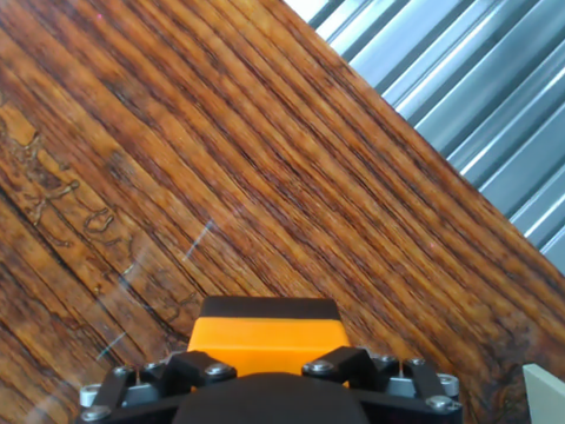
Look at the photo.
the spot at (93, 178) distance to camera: 17.8 inches.
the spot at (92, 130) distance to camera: 17.7 inches.
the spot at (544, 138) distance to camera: 18.4 inches.
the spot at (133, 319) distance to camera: 18.1 inches.
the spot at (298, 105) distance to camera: 18.0 inches.
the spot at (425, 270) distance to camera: 18.4 inches.
